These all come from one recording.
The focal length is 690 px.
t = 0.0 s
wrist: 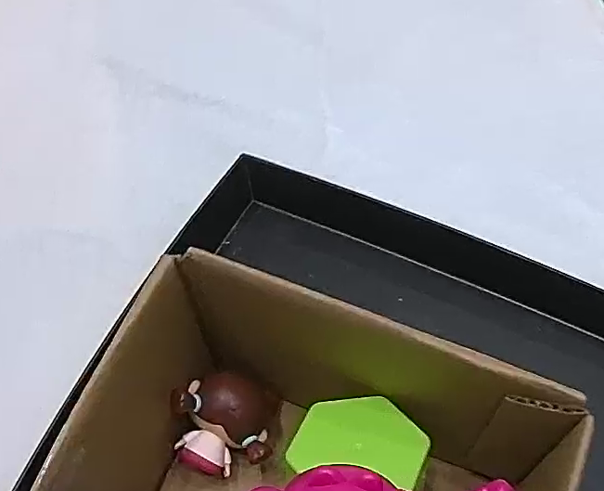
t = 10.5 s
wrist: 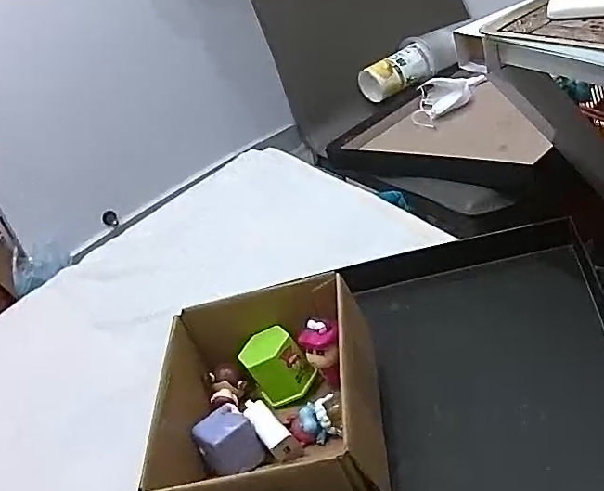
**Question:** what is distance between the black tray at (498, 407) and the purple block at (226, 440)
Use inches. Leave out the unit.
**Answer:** 8.9

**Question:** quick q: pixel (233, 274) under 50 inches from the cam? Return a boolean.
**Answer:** true

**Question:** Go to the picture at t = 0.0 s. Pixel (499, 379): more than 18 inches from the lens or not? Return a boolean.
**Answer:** false

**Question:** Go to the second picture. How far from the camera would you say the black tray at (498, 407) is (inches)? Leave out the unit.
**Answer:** 21.4

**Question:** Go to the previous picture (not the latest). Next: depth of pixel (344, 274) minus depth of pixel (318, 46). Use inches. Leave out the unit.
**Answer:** -4.4

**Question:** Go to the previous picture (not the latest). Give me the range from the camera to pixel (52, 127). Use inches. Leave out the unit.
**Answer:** 17.3

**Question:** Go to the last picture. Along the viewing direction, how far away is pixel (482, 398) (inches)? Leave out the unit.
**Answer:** 22.0

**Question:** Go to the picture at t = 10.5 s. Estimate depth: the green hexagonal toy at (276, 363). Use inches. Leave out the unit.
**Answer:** 23.1

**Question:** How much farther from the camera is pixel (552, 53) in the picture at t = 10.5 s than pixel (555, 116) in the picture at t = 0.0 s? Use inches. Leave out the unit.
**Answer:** 4.9

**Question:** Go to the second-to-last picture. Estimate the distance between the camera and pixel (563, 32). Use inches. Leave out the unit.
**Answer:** 18.4

